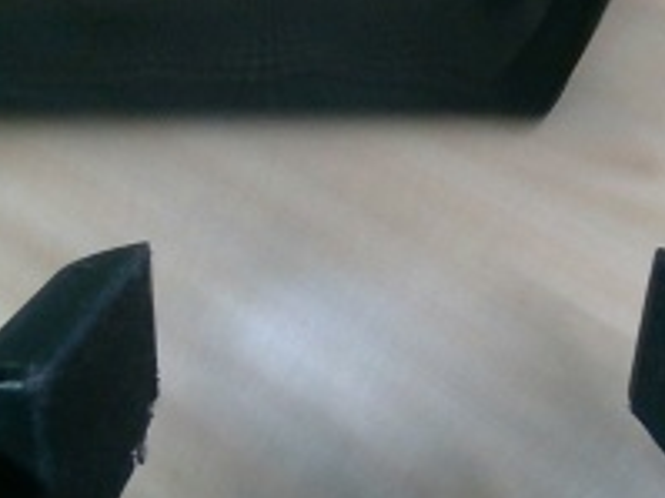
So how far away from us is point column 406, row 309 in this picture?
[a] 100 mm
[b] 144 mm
b

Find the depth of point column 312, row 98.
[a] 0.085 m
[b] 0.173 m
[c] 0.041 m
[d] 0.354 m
b

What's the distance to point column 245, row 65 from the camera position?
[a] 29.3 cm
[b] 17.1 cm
b

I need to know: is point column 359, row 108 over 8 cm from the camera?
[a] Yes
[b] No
a

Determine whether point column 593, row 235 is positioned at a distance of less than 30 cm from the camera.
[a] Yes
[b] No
a

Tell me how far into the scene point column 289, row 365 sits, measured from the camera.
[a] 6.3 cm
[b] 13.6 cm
b

